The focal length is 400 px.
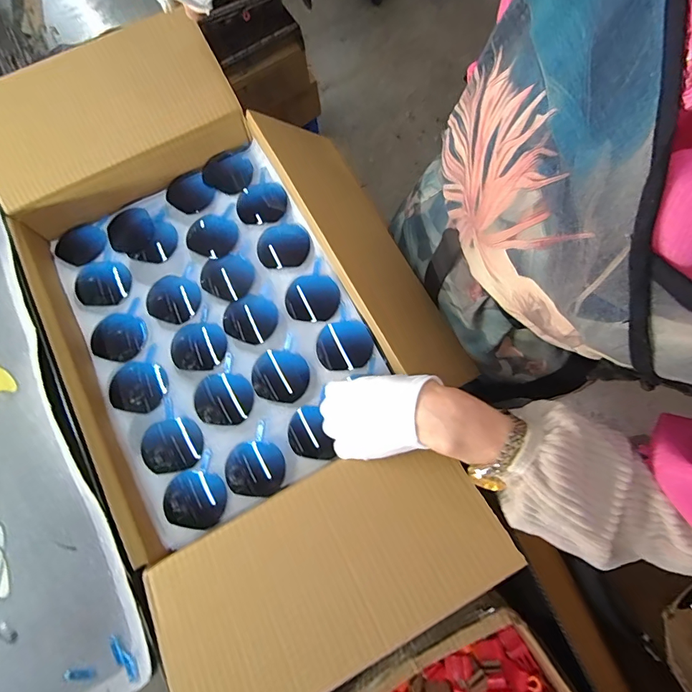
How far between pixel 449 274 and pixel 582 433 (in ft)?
0.639

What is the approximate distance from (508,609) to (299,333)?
13.20 inches

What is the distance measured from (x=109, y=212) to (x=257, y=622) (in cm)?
49.3

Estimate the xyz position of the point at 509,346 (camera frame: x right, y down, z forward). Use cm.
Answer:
(17.2, 0.0, 42.4)

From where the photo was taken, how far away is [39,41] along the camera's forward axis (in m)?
0.687

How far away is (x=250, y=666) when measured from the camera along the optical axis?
310 mm

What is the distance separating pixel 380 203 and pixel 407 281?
3.313ft

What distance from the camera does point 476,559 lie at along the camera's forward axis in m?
0.336

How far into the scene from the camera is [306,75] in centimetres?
111.8

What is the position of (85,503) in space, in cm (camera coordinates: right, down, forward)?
(-24.4, 14.8, 37.8)

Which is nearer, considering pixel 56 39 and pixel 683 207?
pixel 683 207

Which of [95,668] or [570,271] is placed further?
[95,668]

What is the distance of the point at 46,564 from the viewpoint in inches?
14.44

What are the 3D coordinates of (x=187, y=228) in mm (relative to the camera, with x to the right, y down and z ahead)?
(-195, -145, 495)

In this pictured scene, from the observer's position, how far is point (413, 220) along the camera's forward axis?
50.1 centimetres

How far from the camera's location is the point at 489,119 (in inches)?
8.96

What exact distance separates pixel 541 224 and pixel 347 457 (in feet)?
0.840

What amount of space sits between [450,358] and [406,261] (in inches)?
6.30

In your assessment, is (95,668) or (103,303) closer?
(95,668)

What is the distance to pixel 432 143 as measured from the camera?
1505 mm

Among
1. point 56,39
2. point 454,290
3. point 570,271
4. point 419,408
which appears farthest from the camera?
point 56,39

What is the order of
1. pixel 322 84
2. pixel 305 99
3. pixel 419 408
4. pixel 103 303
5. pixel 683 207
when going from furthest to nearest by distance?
pixel 322 84
pixel 305 99
pixel 103 303
pixel 419 408
pixel 683 207

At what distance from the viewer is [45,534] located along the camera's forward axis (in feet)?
1.221
